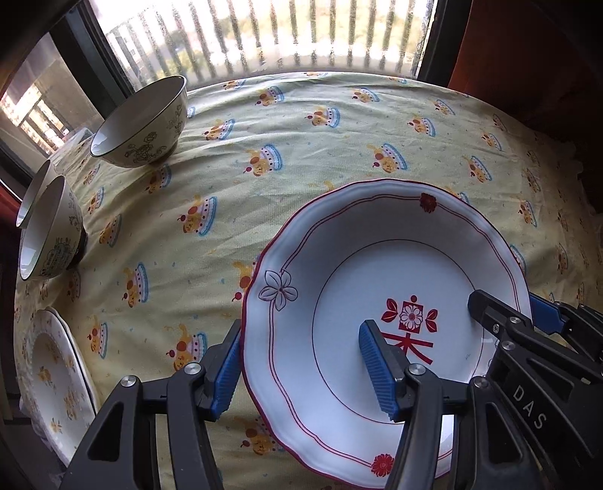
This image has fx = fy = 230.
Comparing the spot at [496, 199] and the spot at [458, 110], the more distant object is the spot at [458, 110].
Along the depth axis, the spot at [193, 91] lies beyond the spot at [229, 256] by 0.081 m.
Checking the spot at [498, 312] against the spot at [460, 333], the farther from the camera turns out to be the spot at [460, 333].
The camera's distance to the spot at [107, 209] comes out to 0.195 m.
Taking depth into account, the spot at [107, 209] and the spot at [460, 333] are 0.358 m apart.
